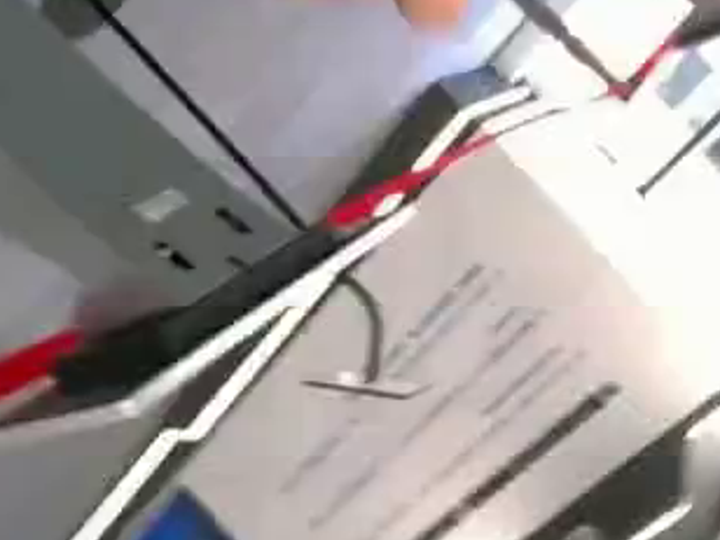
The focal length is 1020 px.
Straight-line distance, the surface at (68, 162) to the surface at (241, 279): 9.0 in.
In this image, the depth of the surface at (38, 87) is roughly 45.6 in.
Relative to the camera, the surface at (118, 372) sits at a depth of 39.5 in.
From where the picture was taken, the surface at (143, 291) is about 42.0 in away.
